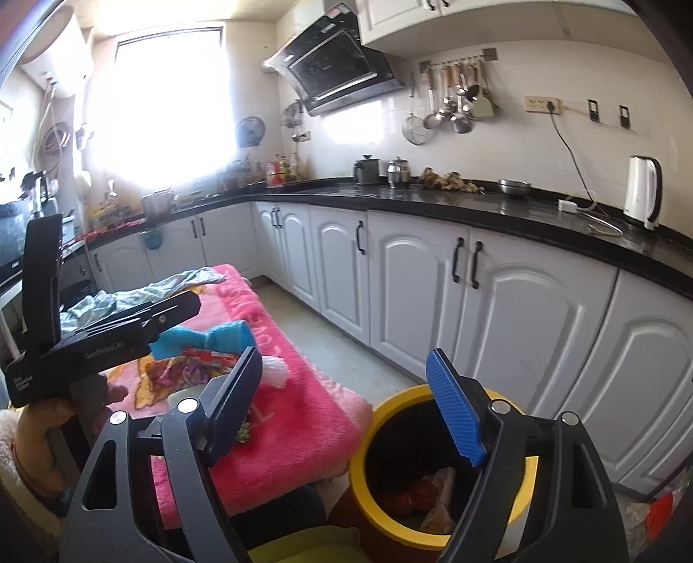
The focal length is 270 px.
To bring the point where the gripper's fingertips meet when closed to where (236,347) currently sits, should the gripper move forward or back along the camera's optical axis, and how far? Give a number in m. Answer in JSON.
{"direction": "forward", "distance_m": 0.220}

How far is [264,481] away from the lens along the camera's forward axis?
0.22m

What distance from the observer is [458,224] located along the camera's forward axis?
24.91 inches

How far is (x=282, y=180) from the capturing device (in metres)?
2.04

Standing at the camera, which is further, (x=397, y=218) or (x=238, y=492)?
(x=397, y=218)

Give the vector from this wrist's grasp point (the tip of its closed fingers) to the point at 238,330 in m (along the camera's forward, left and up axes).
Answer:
(0.228, 0.153, -0.030)

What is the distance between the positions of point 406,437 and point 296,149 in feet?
7.70

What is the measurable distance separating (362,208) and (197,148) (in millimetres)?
1867

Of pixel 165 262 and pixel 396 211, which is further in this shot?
pixel 165 262

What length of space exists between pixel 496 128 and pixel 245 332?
1201mm

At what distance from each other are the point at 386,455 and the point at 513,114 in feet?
4.11

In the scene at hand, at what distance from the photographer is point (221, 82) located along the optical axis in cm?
173.2

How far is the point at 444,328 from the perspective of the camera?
30.87 inches

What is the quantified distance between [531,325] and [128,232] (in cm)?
208.9

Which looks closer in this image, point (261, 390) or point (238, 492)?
point (238, 492)

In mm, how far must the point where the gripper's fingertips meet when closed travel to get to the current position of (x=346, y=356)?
1163

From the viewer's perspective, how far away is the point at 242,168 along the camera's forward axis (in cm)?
210.4

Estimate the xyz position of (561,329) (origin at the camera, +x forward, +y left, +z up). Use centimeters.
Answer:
(46.4, -51.2, -10.5)

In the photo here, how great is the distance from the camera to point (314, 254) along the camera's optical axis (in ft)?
4.28

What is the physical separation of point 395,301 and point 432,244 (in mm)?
281

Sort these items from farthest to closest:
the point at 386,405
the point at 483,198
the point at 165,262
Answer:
1. the point at 165,262
2. the point at 483,198
3. the point at 386,405

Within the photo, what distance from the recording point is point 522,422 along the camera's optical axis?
0.07 m

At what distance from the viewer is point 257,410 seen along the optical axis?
1.041 feet

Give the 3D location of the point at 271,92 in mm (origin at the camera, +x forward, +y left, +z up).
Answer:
(2048, 717, 1896)

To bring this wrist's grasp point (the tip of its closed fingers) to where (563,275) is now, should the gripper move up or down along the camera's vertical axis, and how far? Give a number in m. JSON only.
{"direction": "up", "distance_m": 0.056}

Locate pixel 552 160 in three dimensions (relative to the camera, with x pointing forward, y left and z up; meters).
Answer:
(0.719, -0.822, 0.488)

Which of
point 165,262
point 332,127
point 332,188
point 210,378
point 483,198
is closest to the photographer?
point 210,378
